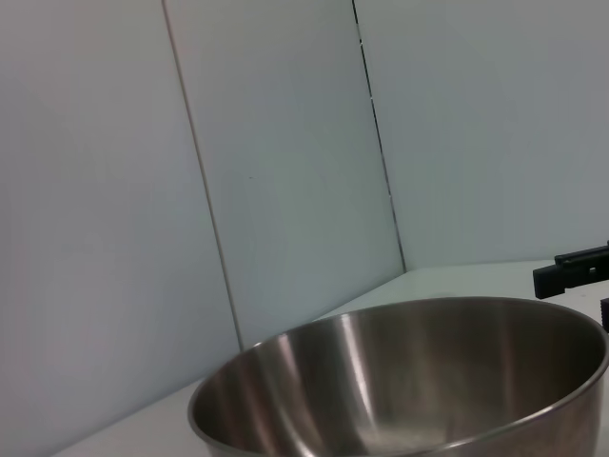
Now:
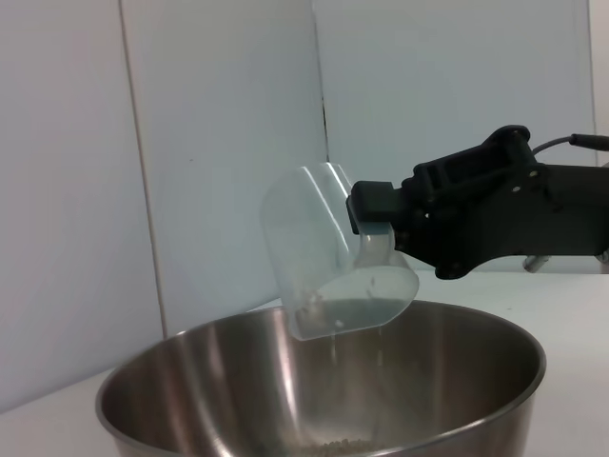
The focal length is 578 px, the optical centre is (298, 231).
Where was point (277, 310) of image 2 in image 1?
[345, 316]
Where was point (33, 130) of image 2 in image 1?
[106, 168]
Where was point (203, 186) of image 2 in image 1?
[263, 201]
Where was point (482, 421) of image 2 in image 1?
[549, 408]
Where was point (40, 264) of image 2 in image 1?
[123, 289]
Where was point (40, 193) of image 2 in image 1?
[117, 225]
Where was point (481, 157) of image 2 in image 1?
moved
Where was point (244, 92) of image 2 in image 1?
[294, 108]
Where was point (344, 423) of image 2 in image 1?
[420, 420]
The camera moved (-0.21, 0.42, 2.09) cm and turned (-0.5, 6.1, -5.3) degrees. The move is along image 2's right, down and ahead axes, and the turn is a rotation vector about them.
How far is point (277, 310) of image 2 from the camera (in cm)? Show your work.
Match in image 1: (345, 316)
Lens distortion: small
With the camera's turn undone = (345, 316) rotated by (0.5, -6.1, 5.3) degrees = (276, 312)
Shift in y = 312 − 310 = 2 px, too small to triangulate
Depth ≈ 40.8 cm
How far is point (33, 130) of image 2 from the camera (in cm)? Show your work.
Match in image 1: (106, 168)
Lens distortion: small
With the camera's turn undone = (106, 168) rotated by (0.5, -6.1, 5.3) degrees = (42, 139)
Shift in x = 42 − 33 = 9 px, too small to triangulate
Depth ≈ 54.3 cm
